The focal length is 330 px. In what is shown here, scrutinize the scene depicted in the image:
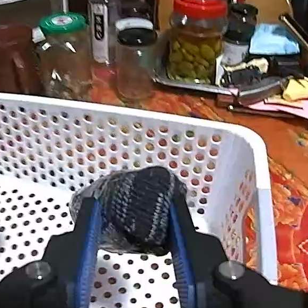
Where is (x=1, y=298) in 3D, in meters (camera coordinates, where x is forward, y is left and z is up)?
(0.065, 0.035, -0.035)

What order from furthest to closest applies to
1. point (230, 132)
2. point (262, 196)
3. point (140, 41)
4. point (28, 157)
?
point (140, 41) → point (28, 157) → point (230, 132) → point (262, 196)

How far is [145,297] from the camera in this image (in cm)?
24.7

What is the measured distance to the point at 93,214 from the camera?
11.0cm

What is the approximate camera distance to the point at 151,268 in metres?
0.264

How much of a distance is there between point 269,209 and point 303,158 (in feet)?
0.782

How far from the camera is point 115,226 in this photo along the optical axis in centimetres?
12.2

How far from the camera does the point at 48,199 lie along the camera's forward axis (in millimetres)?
311

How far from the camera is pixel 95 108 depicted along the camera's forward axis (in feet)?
0.842

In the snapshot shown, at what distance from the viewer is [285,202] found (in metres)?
0.333

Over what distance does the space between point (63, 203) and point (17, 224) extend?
50 millimetres

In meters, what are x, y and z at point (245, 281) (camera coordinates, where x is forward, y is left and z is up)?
(0.075, -0.023, -0.032)

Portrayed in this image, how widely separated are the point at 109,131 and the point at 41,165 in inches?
3.49

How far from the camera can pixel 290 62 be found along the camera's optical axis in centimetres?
45.9

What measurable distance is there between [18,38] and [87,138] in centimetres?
26.1

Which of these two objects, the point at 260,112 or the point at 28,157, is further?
the point at 260,112

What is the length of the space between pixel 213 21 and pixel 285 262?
33.4cm

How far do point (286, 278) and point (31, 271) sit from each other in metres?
0.257

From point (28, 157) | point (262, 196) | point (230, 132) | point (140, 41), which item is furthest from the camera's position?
point (140, 41)

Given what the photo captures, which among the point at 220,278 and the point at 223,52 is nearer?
the point at 220,278

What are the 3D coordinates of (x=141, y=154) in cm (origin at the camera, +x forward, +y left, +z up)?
(27.4, 1.1, -0.1)

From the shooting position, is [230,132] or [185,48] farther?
[185,48]

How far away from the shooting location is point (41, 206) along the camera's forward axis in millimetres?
303
